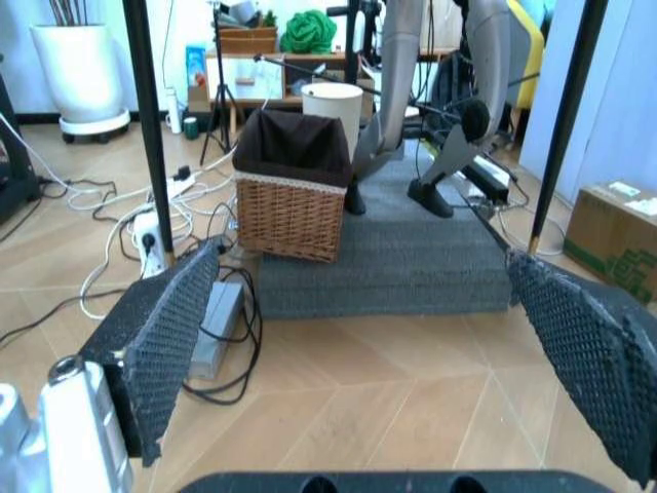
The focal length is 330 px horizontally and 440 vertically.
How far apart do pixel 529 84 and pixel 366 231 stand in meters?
1.45

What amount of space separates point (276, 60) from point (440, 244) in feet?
4.86

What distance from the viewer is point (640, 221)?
40.15 inches

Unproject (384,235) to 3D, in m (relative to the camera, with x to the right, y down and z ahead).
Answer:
(0.199, -0.025, 1.102)

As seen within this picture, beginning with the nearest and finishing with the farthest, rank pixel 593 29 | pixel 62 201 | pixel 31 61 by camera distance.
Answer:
1. pixel 593 29
2. pixel 62 201
3. pixel 31 61

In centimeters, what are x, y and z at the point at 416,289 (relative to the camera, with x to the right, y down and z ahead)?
(27.1, 9.7, 97.7)

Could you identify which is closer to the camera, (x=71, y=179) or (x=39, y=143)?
(x=71, y=179)

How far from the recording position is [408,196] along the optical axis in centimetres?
130.7

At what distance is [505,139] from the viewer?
1943mm

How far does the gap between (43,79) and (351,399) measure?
107.37 inches

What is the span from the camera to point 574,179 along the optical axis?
1.57 meters

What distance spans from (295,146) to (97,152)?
4.829 ft

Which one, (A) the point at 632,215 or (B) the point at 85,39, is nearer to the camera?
(A) the point at 632,215

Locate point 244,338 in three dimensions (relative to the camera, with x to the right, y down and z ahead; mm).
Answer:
(-224, 195, 923)

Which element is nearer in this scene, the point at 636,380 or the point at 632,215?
the point at 636,380

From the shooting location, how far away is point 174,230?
52.75 inches

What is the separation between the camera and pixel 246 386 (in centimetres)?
81.5

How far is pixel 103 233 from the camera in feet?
4.32

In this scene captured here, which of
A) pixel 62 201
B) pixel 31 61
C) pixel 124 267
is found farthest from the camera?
pixel 31 61

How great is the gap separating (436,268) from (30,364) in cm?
112.3

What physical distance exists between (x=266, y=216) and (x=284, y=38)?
1546 millimetres

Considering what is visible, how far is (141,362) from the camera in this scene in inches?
2.89

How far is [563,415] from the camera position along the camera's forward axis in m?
0.77
